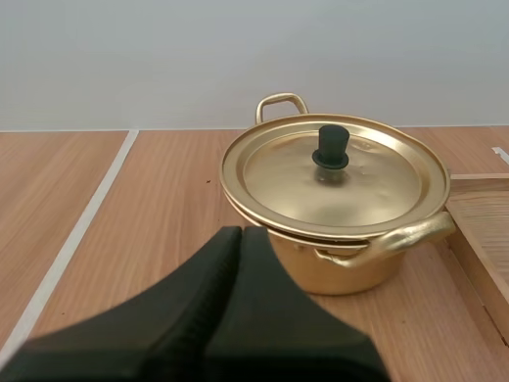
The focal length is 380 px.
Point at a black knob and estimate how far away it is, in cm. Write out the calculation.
Pixel: (329, 156)
Edge pixels: (329, 168), (331, 124)
Size in the image = √((331 − 329)² + (168 − 124)²) = 44 px
Real size ≈ 3.2 cm
Depth = focal length × real size / size in the image = 380 × 3.2 / 44 = 27.6 cm
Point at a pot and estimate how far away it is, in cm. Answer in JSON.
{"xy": [347, 192], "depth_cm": 25.7}
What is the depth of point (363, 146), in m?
0.320
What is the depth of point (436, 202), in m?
0.248
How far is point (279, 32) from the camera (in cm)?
43.4
